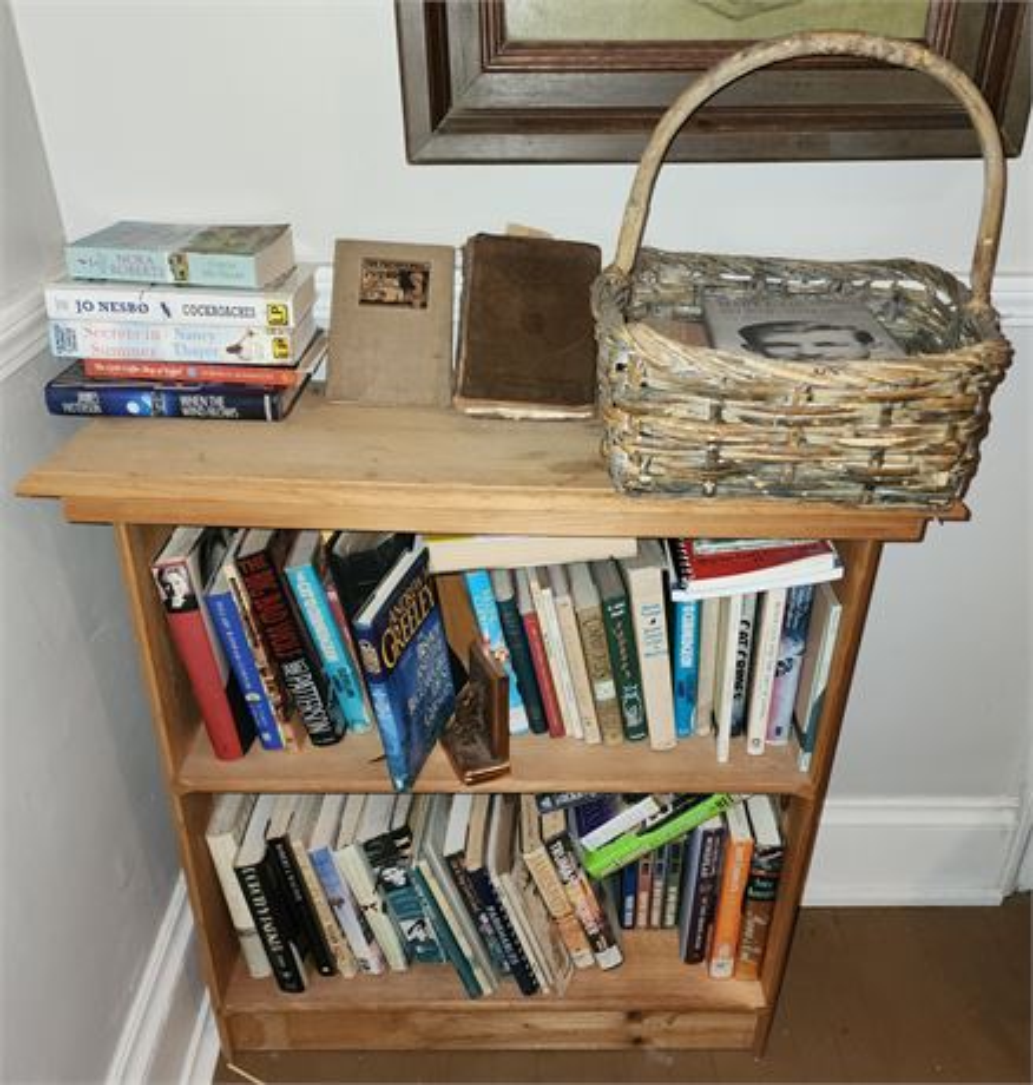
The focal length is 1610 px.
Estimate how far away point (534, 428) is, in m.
1.54
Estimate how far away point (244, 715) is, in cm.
164.6
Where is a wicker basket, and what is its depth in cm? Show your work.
Pixel: (795, 397)
Edge pixels: (607, 458), (998, 227)
Apparent span = √((998 - 607)² + (458 - 227)²) = 454 px
Actual span ≈ 39.1 cm
Depth = focal length · actual span / apparent span = 1610 · 39.1 / 454 = 138.7 cm
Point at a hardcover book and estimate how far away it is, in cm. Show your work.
Pixel: (178, 395)
Edge pixels: (45, 399), (303, 390)
Apparent span = √((303 - 45)² + (399 - 390)²) = 258 px
Actual span ≈ 24.4 cm
Depth = focal length · actual span / apparent span = 1610 · 24.4 / 258 = 152.3 cm
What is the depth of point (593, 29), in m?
1.54
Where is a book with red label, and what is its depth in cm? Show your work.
Pixel: (201, 635)
Edge pixels: (178, 529), (232, 758)
Apparent span = √((232 - 178)² + (758 - 529)²) = 235 px
Actual span ≈ 22.9 cm
Depth = focal length · actual span / apparent span = 1610 · 22.9 / 235 = 156.9 cm
